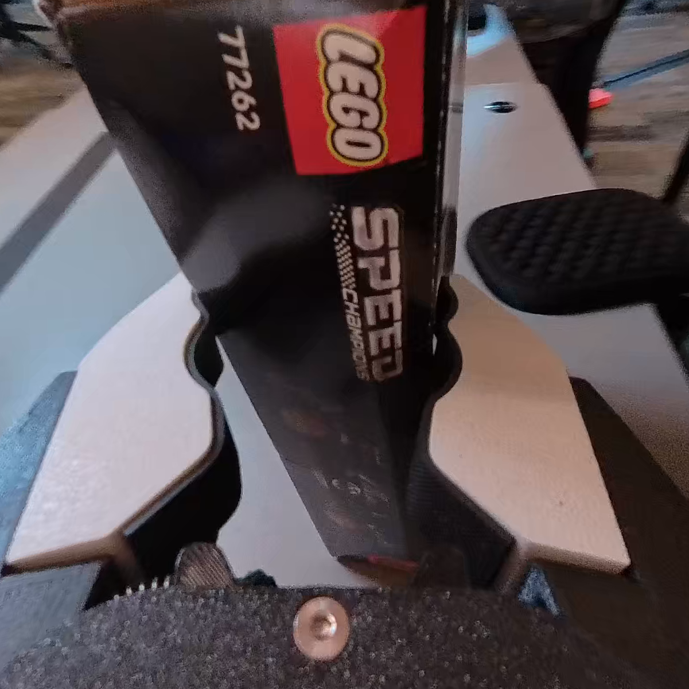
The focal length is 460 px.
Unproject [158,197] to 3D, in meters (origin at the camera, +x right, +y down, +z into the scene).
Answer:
(-0.033, -0.027, 0.079)

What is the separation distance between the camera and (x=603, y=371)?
32.4cm

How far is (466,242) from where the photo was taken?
0.40 metres

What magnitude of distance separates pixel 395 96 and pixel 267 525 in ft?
0.86

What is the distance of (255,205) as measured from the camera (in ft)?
0.25

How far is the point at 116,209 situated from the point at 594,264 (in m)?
0.48

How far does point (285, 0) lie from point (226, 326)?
6.9 cm

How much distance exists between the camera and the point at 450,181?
0.12 m

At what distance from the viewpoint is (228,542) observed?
27.2cm

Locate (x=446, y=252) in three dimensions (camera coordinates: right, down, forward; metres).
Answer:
(0.030, -0.028, 0.137)

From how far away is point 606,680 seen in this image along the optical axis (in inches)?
1.94

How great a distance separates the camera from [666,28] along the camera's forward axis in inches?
100.02

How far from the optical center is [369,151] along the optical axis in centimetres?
6.4

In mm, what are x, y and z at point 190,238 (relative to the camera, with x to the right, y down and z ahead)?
(-29, -21, 85)

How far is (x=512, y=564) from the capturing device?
0.214 feet
